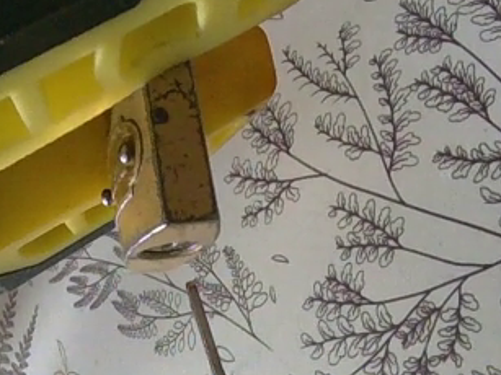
Input: Before I go further, how long is the tiny brass padlock, in m? No need to be exact. Number only.
Output: 0.03
